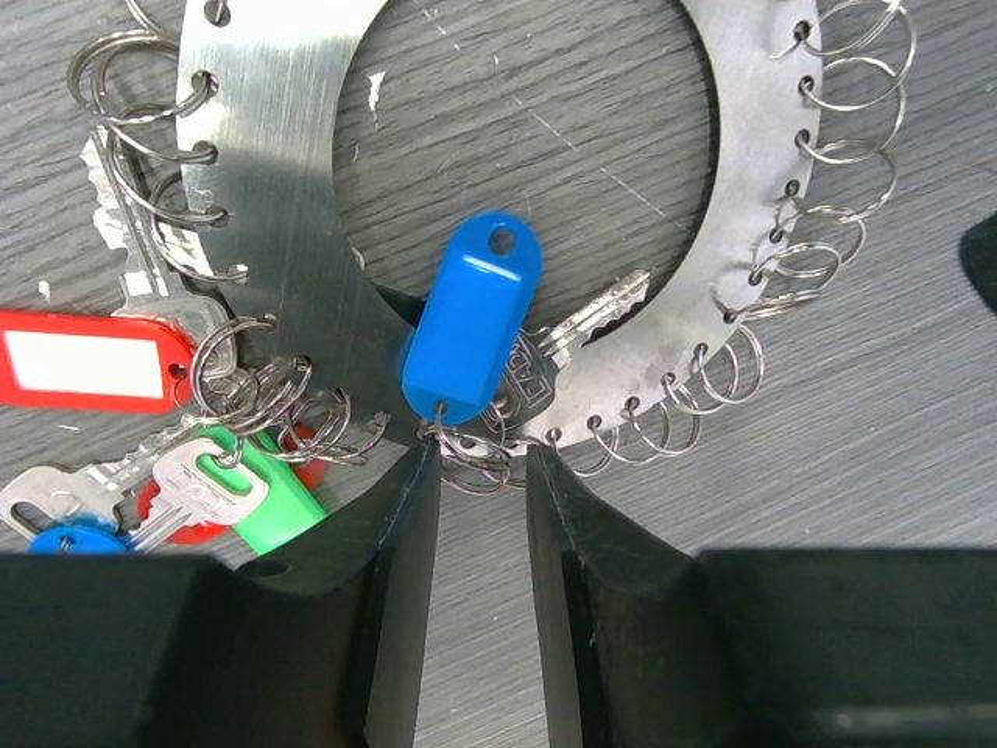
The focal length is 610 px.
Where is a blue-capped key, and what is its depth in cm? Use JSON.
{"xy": [70, 538], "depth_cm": 14.7}
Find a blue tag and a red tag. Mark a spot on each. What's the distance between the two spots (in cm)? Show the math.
Blue tag: pixel (471, 312), depth: about 13.3 cm
Red tag: pixel (86, 359), depth: about 13.0 cm
Offset in the image plane: about 8.3 cm
Depth offset = 13.3 - 13.0 = 0.3 cm
Total distance = sqrt(offset in the image plane^2 + depth offset^2) = sqrt(8.3^2 + 0.3^2) = 8.3 cm
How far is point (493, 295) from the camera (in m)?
0.133
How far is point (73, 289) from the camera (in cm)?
12.7
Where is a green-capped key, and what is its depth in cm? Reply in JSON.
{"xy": [271, 501], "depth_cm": 15.5}
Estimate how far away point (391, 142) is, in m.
0.128
